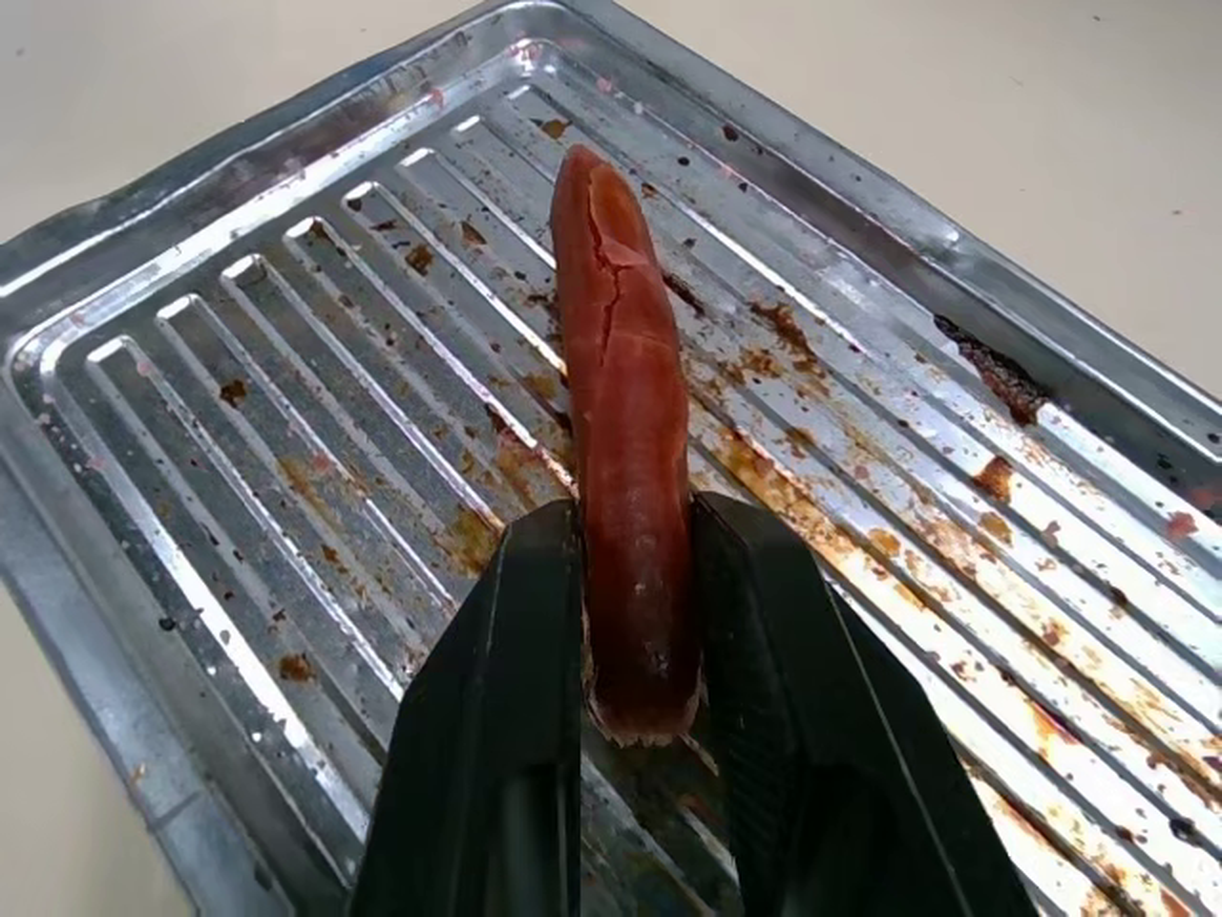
What gripper opening do I need for the sausage at x=621, y=402 in inches? Answer in JSON.
Answer:
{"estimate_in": 0.6}
